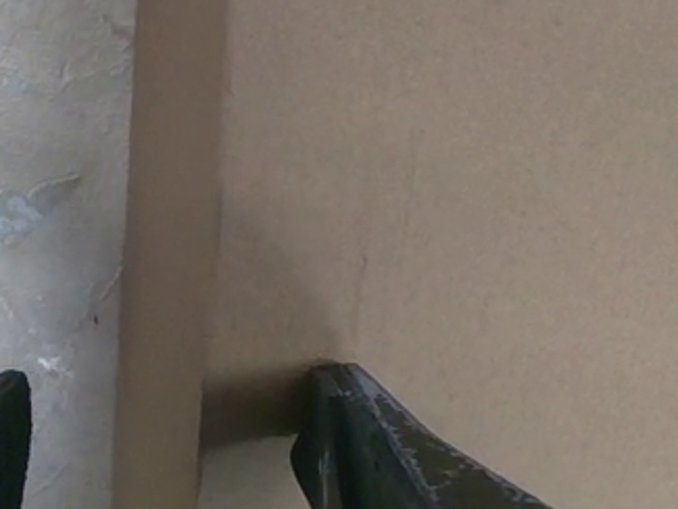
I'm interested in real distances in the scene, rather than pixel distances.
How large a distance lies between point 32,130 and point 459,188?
0.087 m

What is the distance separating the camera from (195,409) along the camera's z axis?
14.5 cm

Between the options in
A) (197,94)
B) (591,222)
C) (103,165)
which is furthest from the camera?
(103,165)

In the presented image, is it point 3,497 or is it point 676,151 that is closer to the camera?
point 3,497

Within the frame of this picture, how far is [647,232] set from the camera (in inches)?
6.50

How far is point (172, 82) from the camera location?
0.151 m

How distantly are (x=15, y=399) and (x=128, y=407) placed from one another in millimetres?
70

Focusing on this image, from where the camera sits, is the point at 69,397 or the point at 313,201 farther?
the point at 69,397

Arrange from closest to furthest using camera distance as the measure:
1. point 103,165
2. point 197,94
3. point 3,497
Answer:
1. point 3,497
2. point 197,94
3. point 103,165

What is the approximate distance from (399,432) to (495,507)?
24 mm

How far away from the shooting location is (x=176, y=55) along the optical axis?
0.148 meters

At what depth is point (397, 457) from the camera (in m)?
0.105

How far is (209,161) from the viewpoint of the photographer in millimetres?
136

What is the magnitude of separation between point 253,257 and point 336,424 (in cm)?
2.9

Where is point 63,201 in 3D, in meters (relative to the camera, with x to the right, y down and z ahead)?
(-0.058, -0.011, 0.182)

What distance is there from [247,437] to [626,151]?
0.080 m

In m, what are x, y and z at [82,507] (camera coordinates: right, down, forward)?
(-0.060, 0.059, 0.205)

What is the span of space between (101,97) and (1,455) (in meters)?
0.088

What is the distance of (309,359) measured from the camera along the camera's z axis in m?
0.148

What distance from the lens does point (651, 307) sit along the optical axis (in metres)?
0.171

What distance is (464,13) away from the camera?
0.139 metres

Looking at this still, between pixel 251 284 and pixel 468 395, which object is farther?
pixel 468 395

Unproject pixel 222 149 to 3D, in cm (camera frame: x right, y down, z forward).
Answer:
(-1.8, -1.6, 13.2)
